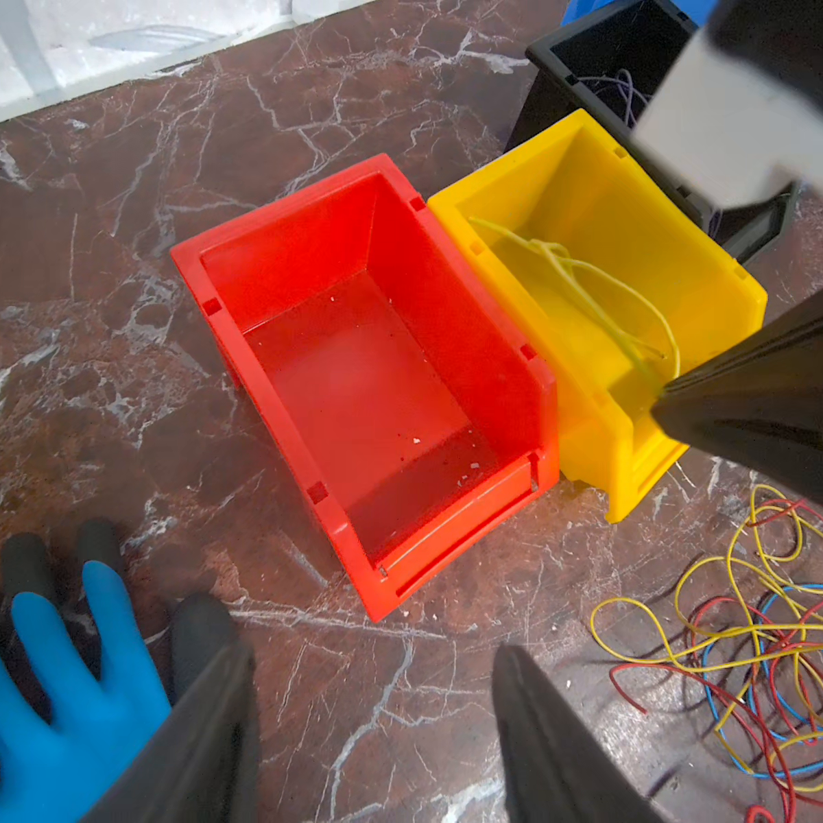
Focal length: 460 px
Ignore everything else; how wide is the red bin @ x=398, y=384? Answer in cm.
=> 11.7 cm
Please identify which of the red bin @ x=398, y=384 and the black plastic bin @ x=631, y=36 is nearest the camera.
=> the red bin
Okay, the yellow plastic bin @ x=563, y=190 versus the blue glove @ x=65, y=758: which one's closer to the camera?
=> the blue glove
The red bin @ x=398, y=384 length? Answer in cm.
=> 18.2 cm
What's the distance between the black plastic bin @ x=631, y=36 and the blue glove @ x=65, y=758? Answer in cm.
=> 51.2 cm
